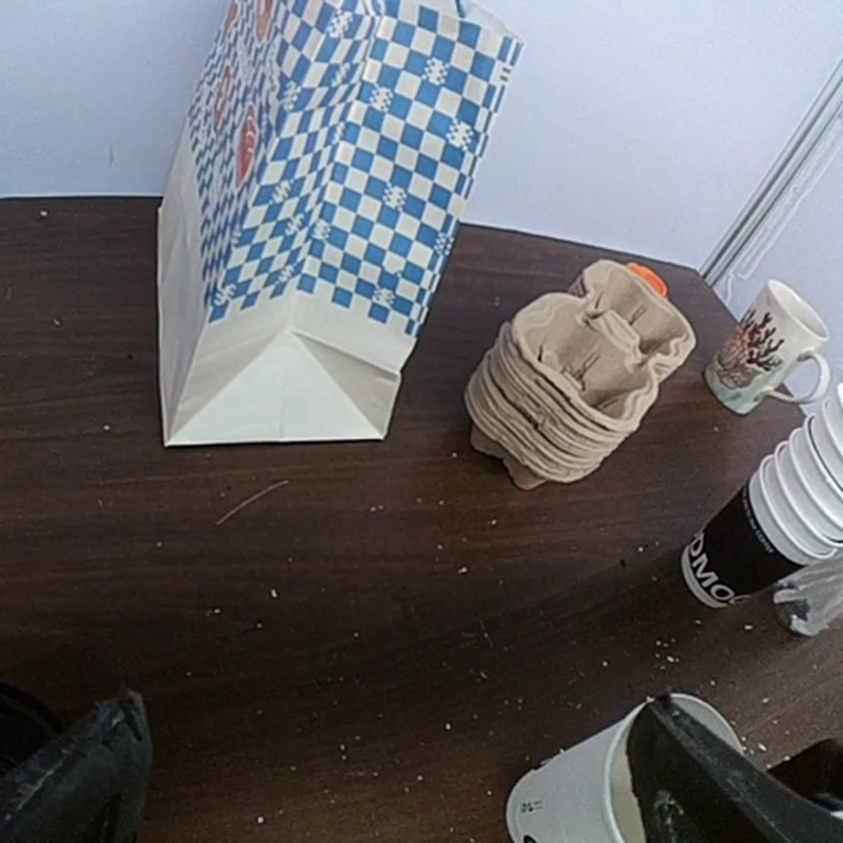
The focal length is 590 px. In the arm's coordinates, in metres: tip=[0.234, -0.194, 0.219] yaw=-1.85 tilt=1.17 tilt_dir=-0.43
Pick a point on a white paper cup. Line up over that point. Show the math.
White paper cup: at (575, 799)
Going straight down, the gripper lands at: (253, 812)
Gap right in the image ~ 0.126 m
Gap up in the image ~ 0.001 m
Image right, in the arm's axes = (cos(yaw), sin(yaw)) = (cos(-1.85), sin(-1.85)) = (-0.276, -0.961)
Image up, in the arm's axes = (-sin(yaw), cos(yaw)) = (0.961, -0.276)
Move = gap right * image right + gap up * image up = 0.126 * (-0.276, -0.961) + 0.001 * (0.961, -0.276) = (-0.034, -0.121) m
New position = tip + move = (0.234, -0.194) + (-0.034, -0.121) = (0.200, -0.315) m
Length of the move = sqrt((-0.034)**2 + (-0.121)**2) = 0.126 m
Lined up before moving (within 0.02 m)? 0.126 >= 0.02, so no
